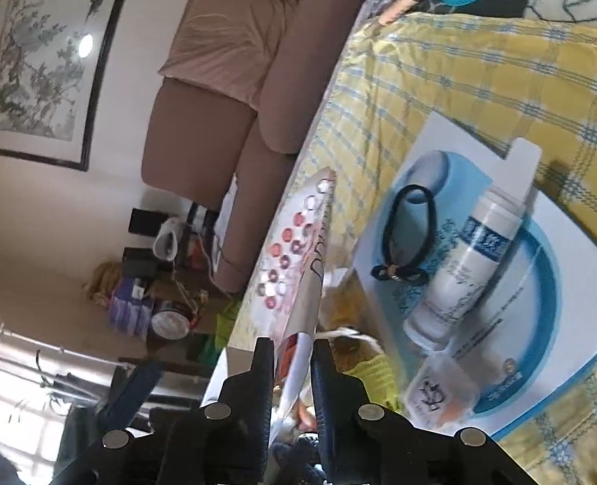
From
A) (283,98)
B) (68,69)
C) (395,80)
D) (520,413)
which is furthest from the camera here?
(68,69)

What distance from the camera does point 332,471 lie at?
0.06 m

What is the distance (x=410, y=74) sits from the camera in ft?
1.03

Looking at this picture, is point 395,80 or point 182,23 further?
point 182,23

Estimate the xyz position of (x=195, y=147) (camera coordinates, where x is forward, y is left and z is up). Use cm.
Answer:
(155.3, 50.2, 47.1)

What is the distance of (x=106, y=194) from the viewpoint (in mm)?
1754

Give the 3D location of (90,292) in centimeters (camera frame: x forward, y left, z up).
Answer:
(182.7, 132.5, -30.6)

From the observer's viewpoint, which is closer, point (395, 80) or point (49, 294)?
point (395, 80)

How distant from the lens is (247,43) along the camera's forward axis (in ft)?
4.00

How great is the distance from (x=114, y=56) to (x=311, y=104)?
1.26 meters

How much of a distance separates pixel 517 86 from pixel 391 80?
19.5 cm

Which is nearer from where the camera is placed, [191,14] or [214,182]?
[191,14]

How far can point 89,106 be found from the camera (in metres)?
1.50

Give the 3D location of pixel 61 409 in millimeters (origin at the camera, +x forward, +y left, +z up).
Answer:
(1189, 1172, -810)

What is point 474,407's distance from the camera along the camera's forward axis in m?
0.15

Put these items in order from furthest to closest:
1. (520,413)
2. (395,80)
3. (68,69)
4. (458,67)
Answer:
(68,69) → (395,80) → (458,67) → (520,413)

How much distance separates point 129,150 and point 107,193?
1.012 ft

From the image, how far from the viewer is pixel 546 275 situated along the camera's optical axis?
0.13m

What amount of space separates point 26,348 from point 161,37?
1706 millimetres

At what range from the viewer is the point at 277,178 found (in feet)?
3.56

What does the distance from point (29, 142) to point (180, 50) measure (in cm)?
115.8

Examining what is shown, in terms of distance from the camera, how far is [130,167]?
5.625 ft

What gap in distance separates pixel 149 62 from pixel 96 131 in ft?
1.61
